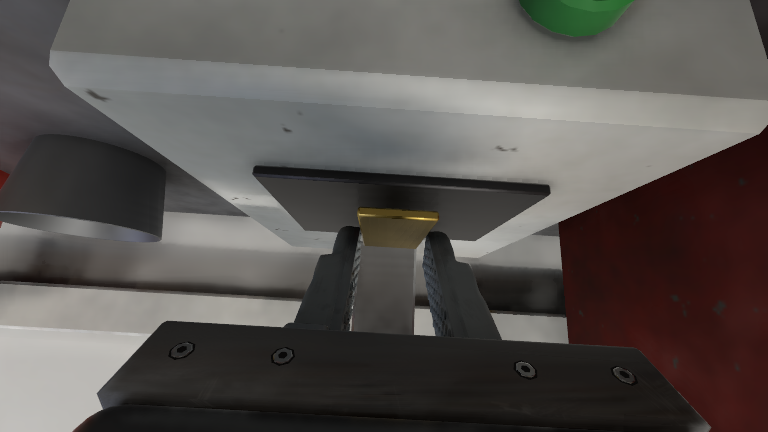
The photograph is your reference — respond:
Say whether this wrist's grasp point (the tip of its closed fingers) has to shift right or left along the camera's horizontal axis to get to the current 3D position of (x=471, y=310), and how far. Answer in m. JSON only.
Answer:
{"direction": "right", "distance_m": 0.024}

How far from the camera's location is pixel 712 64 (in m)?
0.087

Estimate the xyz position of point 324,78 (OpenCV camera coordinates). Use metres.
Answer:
(-0.015, -0.036, 0.084)

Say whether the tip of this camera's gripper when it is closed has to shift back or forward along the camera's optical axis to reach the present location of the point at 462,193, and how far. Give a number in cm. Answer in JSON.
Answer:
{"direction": "back", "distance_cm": 3.0}

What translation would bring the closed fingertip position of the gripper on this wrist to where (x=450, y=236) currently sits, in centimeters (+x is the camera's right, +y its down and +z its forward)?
(4.0, -0.2, 5.1)

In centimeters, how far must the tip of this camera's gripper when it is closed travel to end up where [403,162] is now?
5.6

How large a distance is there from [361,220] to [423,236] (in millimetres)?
38

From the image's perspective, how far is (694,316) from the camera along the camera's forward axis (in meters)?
0.210

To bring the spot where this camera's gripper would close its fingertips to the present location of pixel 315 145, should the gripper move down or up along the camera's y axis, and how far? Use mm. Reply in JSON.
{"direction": "up", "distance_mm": 39}

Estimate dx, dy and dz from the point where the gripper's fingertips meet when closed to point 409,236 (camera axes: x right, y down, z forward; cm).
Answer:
(0.8, -0.5, -0.6)

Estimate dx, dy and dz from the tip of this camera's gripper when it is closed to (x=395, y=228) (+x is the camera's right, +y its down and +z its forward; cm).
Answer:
(0.1, -1.0, -2.1)

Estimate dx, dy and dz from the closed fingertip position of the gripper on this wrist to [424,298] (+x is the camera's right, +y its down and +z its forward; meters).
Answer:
(0.057, 0.109, 0.324)

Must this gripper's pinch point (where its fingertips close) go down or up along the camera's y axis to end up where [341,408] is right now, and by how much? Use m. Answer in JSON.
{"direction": "down", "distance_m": 0.019}

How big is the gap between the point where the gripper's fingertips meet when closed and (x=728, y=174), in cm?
21.0

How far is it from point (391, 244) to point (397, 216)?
0.059 meters

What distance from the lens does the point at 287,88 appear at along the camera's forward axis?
85 mm

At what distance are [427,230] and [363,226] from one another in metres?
0.028

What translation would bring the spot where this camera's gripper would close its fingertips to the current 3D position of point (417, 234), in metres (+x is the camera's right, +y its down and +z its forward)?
(0.012, -0.007, -0.011)

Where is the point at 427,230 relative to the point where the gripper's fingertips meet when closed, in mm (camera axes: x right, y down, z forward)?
(15, -9, -21)

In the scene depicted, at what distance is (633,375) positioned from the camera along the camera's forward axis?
0.221 ft
